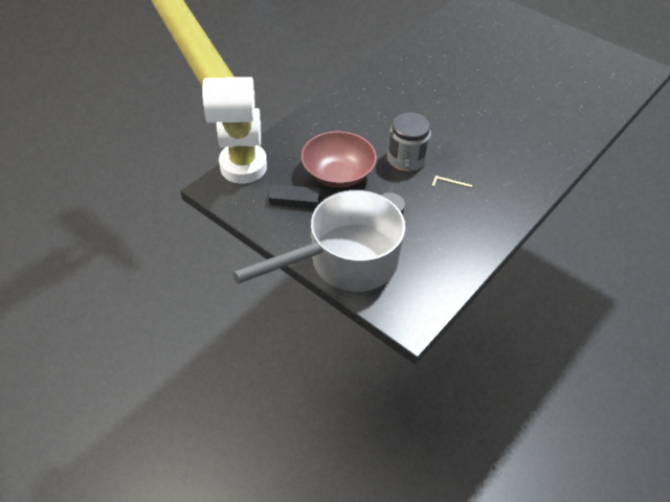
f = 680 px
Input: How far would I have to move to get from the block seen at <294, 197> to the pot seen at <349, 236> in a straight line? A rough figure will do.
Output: 14 centimetres
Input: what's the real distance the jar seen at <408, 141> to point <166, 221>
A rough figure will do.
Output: 140 centimetres
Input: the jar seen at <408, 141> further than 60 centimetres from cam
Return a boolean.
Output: true
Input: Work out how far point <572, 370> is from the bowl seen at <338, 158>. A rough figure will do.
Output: 119 centimetres
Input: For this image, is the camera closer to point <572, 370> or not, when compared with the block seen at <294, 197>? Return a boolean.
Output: false
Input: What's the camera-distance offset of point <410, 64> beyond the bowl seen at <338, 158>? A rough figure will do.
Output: 24 centimetres
